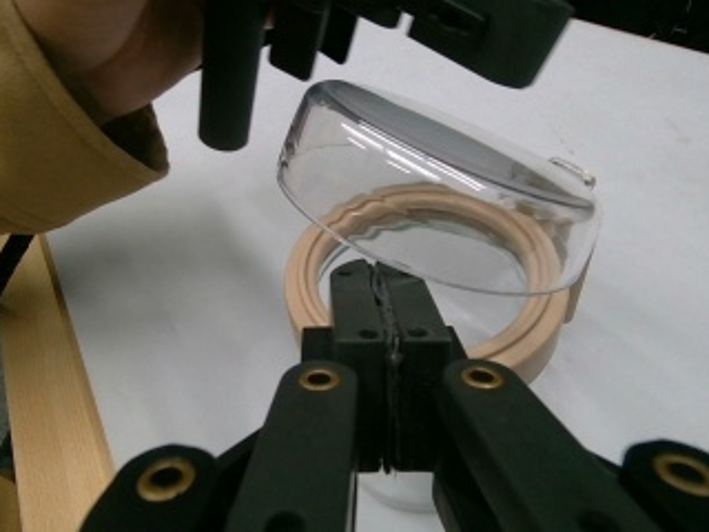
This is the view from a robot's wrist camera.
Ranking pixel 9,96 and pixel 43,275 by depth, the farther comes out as pixel 43,275.
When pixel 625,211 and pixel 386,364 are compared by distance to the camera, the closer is pixel 386,364.
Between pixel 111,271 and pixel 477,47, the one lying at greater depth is pixel 111,271.
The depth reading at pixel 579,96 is 374 mm.
